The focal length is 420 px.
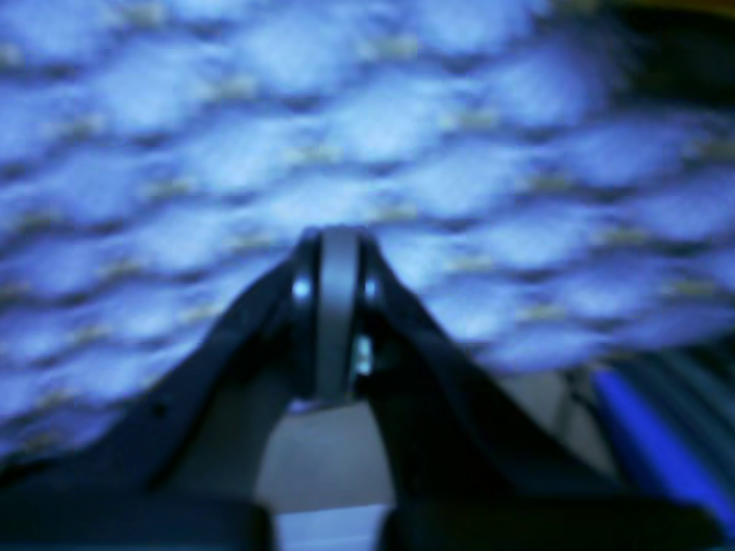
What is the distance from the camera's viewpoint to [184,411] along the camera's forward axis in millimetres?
60

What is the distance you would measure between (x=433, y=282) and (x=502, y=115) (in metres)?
0.047

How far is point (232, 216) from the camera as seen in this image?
4.46 inches

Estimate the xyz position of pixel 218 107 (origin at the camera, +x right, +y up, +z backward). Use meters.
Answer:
(-0.037, 0.042, -0.101)

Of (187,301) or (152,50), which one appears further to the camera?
(187,301)

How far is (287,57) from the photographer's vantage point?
97 millimetres

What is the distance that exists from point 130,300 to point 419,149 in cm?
9.7

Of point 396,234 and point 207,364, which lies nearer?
point 207,364

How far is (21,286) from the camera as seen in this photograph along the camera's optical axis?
120 mm

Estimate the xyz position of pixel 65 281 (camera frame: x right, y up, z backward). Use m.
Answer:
(-0.094, -0.002, -0.120)

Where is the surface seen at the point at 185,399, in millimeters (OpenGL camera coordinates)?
(-29, -20, -63)

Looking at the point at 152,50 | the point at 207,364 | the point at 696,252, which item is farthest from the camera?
the point at 696,252

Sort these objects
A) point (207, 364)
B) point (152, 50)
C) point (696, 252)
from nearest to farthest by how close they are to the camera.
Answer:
point (207, 364)
point (152, 50)
point (696, 252)

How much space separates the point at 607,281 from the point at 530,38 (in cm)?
6.9

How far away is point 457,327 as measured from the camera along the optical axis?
0.129 meters

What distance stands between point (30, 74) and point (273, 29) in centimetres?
6.3

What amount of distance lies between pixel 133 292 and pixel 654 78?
14.9 centimetres

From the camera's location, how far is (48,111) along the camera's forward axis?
10.0 centimetres

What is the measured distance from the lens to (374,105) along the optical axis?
10.3cm

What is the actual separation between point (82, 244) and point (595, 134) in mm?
142

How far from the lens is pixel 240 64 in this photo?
97 mm

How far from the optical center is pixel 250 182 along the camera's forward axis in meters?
0.109

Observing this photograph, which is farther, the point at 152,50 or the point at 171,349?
the point at 171,349
